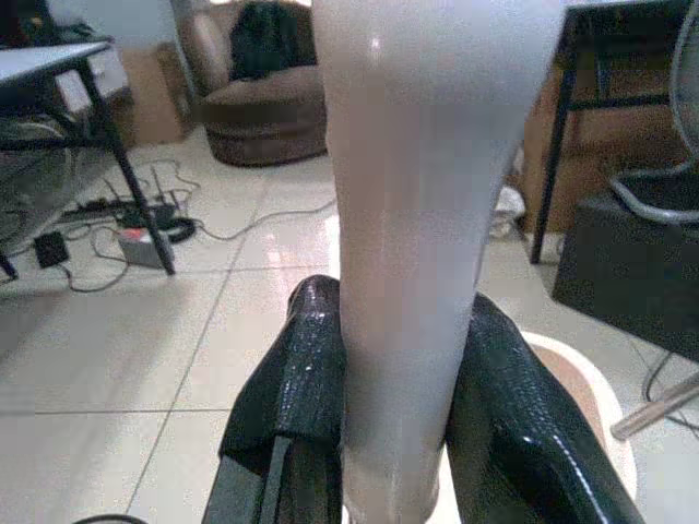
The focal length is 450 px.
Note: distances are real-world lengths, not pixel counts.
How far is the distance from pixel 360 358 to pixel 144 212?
1300mm

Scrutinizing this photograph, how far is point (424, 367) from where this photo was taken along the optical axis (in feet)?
0.219

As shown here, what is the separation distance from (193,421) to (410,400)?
97.4cm

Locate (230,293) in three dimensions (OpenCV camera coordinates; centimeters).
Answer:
(-34.2, 8.8, 125.8)

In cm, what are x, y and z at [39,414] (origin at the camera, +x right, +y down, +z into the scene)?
(-67.7, 33.1, 96.3)

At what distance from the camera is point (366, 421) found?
7.3cm

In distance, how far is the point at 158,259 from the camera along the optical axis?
4.472ft

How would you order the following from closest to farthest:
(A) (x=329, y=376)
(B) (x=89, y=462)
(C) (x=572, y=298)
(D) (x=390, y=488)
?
(A) (x=329, y=376) < (D) (x=390, y=488) < (B) (x=89, y=462) < (C) (x=572, y=298)

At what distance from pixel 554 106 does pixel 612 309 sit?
53.7 centimetres

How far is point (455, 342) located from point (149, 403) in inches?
41.47

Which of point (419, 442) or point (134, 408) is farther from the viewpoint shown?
point (134, 408)

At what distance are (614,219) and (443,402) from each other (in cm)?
101.8

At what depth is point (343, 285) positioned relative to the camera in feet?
0.221

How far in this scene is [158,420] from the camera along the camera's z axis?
934mm

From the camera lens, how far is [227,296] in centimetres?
124.6

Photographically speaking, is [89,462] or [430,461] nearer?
[430,461]

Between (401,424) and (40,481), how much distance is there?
105.5 cm

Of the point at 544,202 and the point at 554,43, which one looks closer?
the point at 554,43

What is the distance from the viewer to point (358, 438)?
0.076 m

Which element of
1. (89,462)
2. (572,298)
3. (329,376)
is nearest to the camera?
(329,376)

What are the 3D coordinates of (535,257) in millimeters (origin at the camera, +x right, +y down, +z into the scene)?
(521, -14, 1258)

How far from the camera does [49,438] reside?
91.5cm

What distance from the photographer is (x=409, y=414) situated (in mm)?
71
